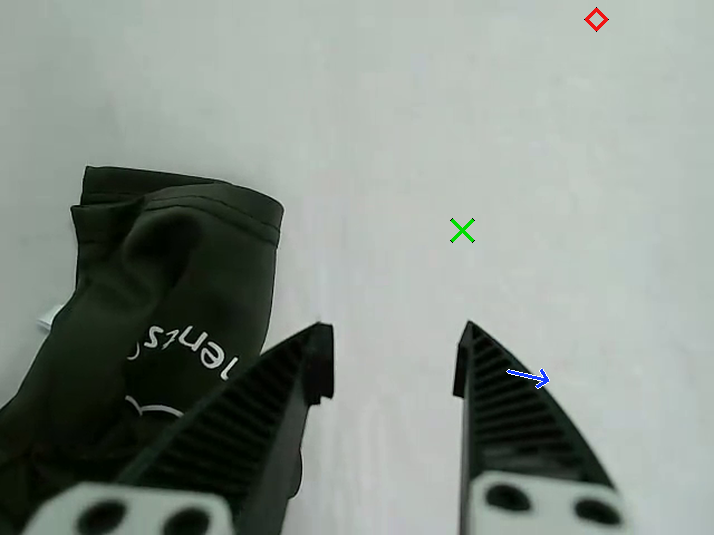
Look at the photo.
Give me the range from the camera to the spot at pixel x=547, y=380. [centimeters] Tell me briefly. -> The spot at pixel x=547, y=380 sits 23.9 cm from the camera.
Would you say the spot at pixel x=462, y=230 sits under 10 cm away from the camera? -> no
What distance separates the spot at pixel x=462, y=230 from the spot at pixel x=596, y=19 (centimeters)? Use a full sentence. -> A string stretched from the spot at pixel x=462, y=230 to the spot at pixel x=596, y=19 would measure 11.2 cm.
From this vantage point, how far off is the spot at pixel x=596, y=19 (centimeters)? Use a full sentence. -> The spot at pixel x=596, y=19 has a depth from the camera of 22.9 cm.
